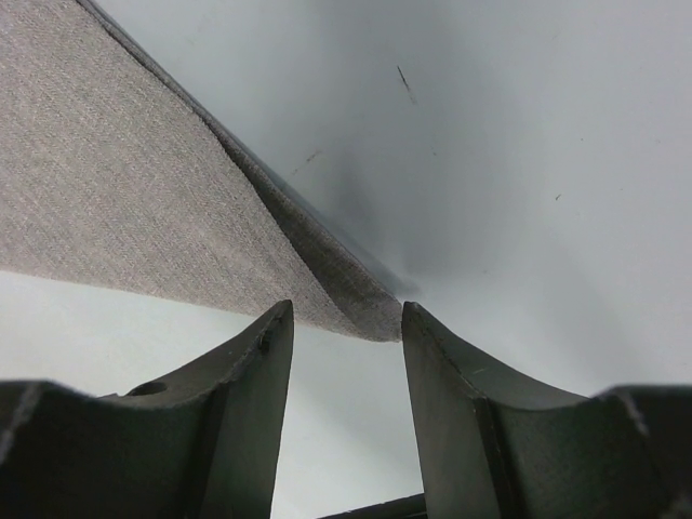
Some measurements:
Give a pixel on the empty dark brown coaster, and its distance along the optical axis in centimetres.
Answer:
Not in the image
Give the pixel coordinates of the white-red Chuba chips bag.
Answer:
Can't see any white-red Chuba chips bag
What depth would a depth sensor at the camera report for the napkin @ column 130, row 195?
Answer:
About 19.6 centimetres
